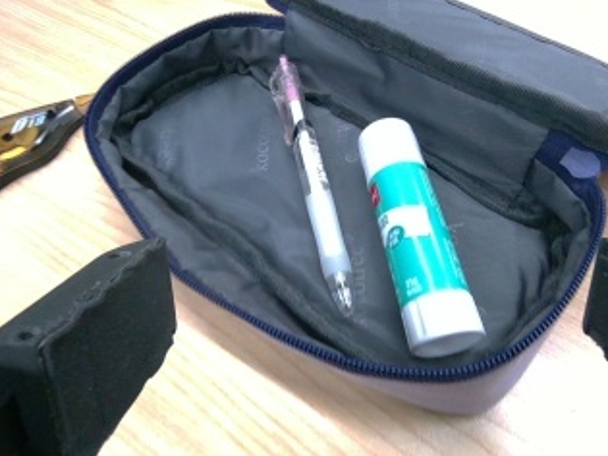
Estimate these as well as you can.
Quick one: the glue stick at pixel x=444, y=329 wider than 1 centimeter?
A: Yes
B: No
A: Yes

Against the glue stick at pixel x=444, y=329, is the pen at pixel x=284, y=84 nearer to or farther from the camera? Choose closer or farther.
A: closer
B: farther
B: farther

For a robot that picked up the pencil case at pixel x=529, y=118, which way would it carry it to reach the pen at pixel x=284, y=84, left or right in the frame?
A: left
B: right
A: left

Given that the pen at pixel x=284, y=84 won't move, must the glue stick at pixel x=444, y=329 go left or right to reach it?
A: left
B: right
A: left

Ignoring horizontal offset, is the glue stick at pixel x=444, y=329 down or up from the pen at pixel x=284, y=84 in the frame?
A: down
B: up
A: down

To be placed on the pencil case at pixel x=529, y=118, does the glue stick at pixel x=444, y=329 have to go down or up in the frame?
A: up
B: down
A: up

